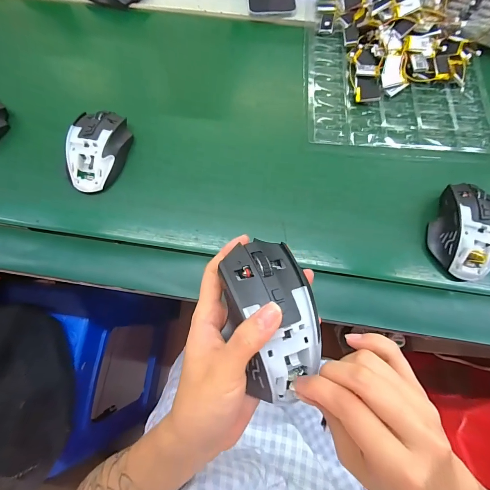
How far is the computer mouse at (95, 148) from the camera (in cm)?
37.5
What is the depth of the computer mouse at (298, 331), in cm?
20.4
